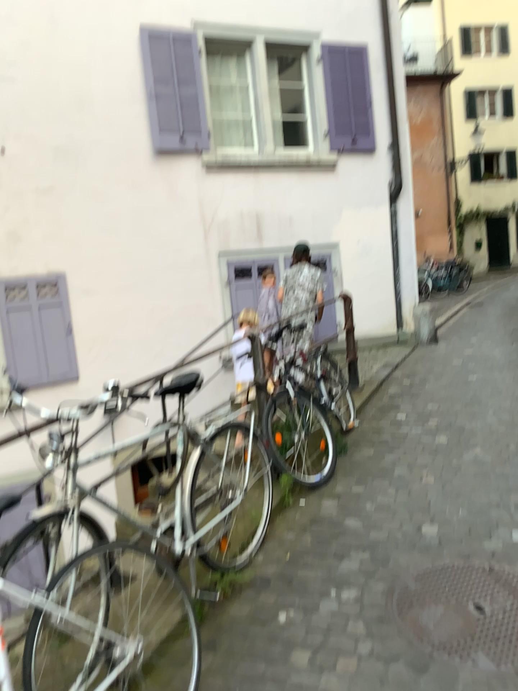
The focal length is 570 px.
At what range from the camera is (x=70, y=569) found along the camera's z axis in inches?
69.2

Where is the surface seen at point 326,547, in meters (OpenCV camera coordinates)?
(0.33, 1.02, 2.86)

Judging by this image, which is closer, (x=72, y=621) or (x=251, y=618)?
(x=72, y=621)

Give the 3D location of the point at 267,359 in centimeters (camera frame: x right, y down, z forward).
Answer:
(5, 10, 369)

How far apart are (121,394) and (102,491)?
1.35 feet

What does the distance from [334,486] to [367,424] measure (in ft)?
4.02

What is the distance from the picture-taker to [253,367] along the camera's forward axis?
11.8 ft

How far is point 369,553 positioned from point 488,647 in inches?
29.2

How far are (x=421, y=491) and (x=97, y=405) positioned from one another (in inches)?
86.4

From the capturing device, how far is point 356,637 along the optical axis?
220 centimetres

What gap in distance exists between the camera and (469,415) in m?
4.59

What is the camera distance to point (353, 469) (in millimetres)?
3855

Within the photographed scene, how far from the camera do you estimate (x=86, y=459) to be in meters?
2.03

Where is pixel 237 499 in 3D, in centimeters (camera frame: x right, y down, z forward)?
(-11, 77, 283)

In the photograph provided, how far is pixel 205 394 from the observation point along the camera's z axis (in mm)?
2688

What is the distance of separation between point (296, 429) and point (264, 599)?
4.92 feet

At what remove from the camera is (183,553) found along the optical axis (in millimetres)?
2418

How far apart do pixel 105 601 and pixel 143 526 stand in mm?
282

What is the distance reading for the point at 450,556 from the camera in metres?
2.69
